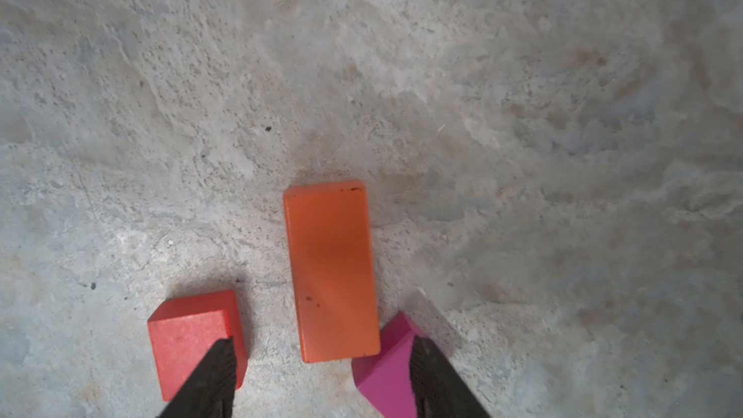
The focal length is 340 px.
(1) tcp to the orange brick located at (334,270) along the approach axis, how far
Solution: 33 mm
